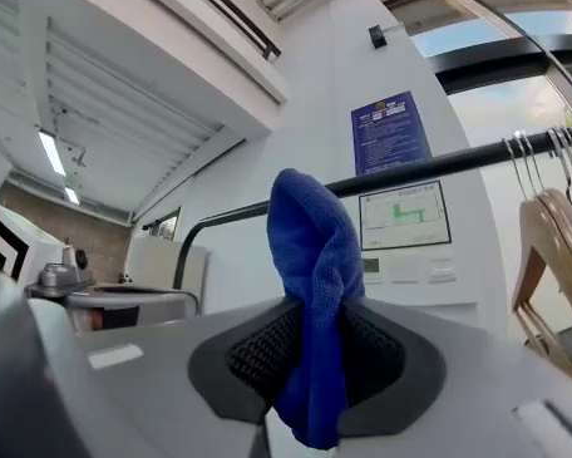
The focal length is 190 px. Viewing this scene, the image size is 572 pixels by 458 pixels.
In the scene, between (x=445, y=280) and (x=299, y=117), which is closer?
(x=445, y=280)

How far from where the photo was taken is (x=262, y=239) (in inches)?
39.96

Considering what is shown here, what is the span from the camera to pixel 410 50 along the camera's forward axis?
592 millimetres

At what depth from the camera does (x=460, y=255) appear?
0.403m

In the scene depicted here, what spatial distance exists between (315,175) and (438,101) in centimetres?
63.3

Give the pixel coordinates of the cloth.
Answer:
[314,274]

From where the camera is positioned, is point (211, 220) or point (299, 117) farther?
point (299, 117)

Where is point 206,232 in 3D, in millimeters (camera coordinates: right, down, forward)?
(-623, 37, 1484)

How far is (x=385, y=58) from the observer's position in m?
0.692

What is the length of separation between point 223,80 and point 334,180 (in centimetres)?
91.5

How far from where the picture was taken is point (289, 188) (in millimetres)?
112

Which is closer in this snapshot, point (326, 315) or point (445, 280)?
point (326, 315)

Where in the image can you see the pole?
(462, 162)

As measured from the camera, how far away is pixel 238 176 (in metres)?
1.364

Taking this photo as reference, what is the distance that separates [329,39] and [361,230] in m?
1.641

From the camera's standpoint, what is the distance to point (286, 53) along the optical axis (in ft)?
4.973

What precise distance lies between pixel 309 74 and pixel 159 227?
416.0cm

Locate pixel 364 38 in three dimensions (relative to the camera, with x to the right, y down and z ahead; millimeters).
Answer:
(473, -1292, 833)

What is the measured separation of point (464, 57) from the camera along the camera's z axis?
21.76 inches
